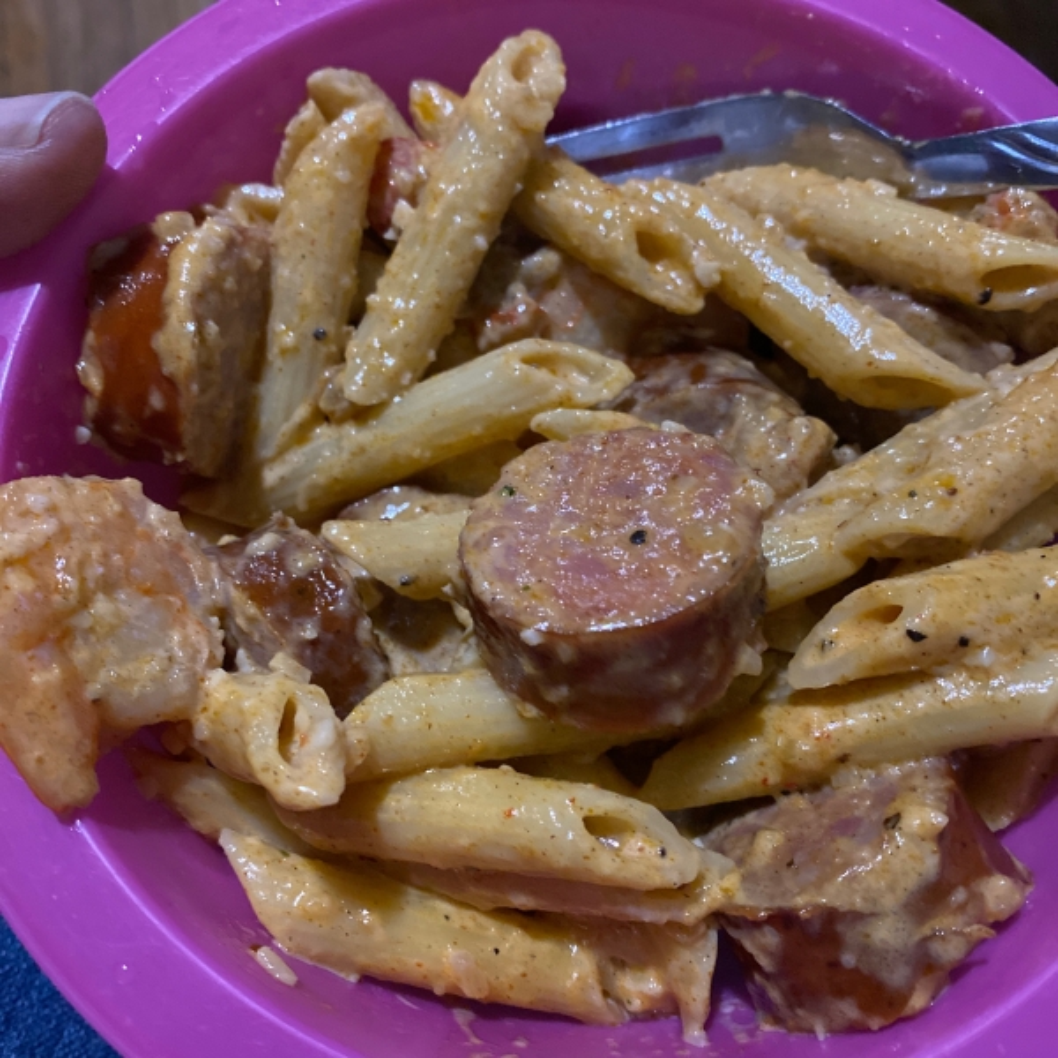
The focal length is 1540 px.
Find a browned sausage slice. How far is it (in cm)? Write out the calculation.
Position in the image: (863, 894)
Endpoints: (743, 961), (986, 827)
Size in pixels = √((986 - 743)² + (961 - 827)²) = 277 px
True size ≈ 2.8 cm
Distance = focal length · true size / size in pixels = 1540 · 2.8 / 277 = 15.6 cm
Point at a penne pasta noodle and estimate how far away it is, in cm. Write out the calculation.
Position in the image: (475, 944)
Endpoints: (242, 884), (707, 993)
Size in pixels = √((707 - 242)² + (993 - 884)²) = 478 px
True size ≈ 4.9 cm
Distance = focal length · true size / size in pixels = 1540 · 4.9 / 478 = 15.8 cm
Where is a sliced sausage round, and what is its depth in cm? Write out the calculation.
Position in the image: (616, 577)
Endpoints: (521, 697), (718, 447)
Size in pixels = √((718 - 521)² + (697 - 447)²) = 318 px
True size ≈ 3.1 cm
Distance = focal length · true size / size in pixels = 1540 · 3.1 / 318 = 15.0 cm
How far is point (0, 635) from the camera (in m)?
0.14
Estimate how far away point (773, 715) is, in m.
0.16
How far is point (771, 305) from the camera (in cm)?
17.7
